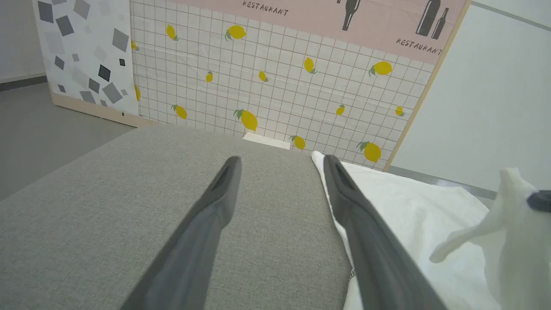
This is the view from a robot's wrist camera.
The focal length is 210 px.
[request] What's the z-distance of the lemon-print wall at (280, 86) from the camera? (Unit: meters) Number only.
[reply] 0.908
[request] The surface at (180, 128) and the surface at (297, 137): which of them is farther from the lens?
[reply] surface at (297, 137)
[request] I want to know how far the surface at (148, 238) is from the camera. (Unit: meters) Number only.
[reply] 0.237
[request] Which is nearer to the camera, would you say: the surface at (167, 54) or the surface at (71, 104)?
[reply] surface at (167, 54)
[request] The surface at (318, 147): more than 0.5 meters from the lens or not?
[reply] yes
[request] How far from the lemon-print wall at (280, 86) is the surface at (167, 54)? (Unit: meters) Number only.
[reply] 0.520
